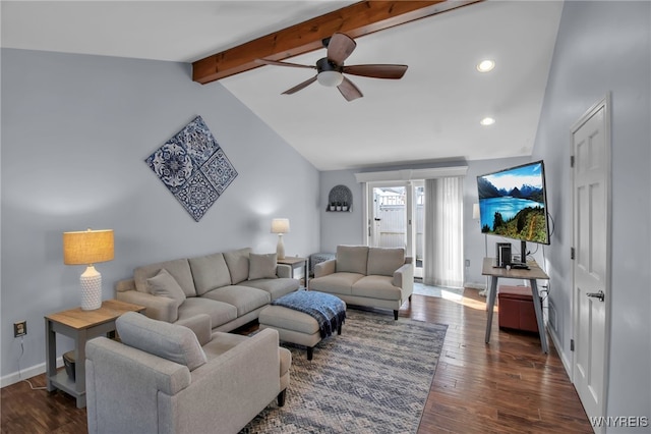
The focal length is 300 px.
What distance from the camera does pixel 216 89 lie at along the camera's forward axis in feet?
14.1

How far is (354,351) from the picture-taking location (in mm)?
3088

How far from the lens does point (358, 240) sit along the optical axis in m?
6.66

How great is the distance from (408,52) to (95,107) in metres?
3.27

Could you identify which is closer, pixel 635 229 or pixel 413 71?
pixel 635 229

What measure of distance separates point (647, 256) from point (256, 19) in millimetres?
3287

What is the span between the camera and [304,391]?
95.7 inches

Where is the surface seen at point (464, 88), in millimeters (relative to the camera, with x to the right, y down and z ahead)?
(1677, -1554, 3650)

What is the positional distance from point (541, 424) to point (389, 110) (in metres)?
3.74

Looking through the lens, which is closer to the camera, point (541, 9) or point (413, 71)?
point (541, 9)

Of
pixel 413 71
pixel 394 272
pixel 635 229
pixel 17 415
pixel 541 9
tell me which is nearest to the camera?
pixel 635 229

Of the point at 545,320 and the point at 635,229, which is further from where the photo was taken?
the point at 545,320

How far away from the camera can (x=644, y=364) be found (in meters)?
1.32

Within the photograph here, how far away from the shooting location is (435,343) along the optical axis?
10.8 ft

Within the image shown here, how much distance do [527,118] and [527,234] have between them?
195cm

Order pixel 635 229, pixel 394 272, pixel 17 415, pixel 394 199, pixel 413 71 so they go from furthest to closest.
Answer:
pixel 394 199
pixel 394 272
pixel 413 71
pixel 17 415
pixel 635 229

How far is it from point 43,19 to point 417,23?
312 cm

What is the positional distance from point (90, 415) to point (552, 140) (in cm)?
459

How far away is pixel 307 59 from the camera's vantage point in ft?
11.4

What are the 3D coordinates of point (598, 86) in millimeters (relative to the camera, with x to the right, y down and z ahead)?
(1721, -823, 1904)

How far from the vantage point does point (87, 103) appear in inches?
117

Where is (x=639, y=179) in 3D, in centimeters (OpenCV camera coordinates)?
(144, -17, 139)

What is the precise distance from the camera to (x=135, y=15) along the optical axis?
2.51 meters
